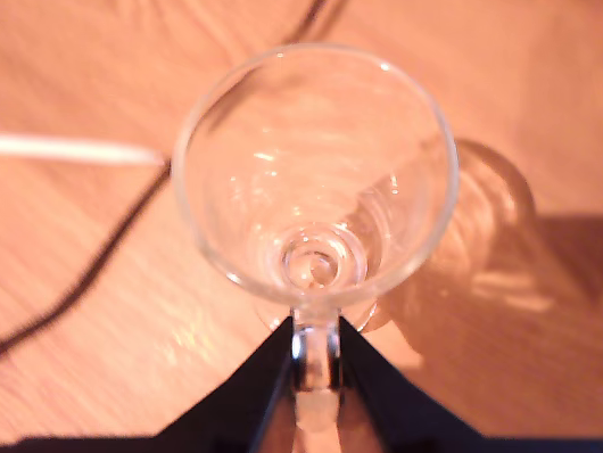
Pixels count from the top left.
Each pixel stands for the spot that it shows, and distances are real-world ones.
Q1. For the log: distance between pixel x=39, y=114 and pixel x=547, y=360? Use a full sentence.
A1. A straight line from pixel x=39, y=114 to pixel x=547, y=360 would be 283 millimetres long.

Q2. For the log: distance between pixel x=73, y=167 and pixel x=27, y=108? Use a full sentence.
A2. A straight line from pixel x=73, y=167 to pixel x=27, y=108 would be 43 millimetres long.

Q3. For the log: distance between pixel x=102, y=128 and pixel x=310, y=31? Use a full sentence.
A3. A straight line from pixel x=102, y=128 to pixel x=310, y=31 would be 120 millimetres long.

Q4. So how far away from us is pixel x=27, y=108 in this picture? Use a full sentence.
A4. The scene depth at pixel x=27, y=108 is 281 millimetres.

